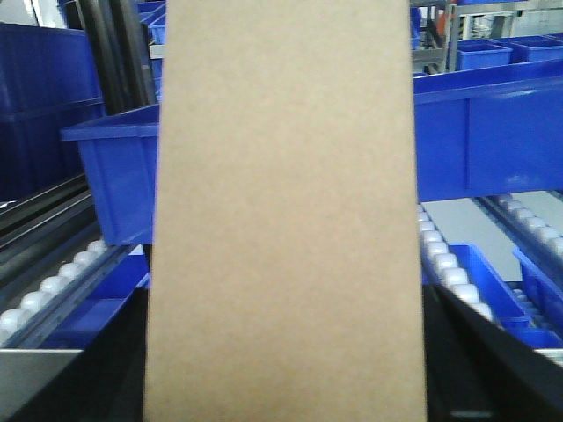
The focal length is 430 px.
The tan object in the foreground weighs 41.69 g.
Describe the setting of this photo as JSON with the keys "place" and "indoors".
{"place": "storage or picking area with racks and roller tracks", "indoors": true}
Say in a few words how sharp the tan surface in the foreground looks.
Smooth and slightly blurry
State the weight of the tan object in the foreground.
41.69 g
Any idea how far the cardboard box at <286, 202> is from the blue bin at <493, 132>? Answer in a sentence.
I get 606 mm.
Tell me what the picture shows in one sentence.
A large, plain tan object fills the middle of the view, in front of blue bins and racks with rows of white rollers.
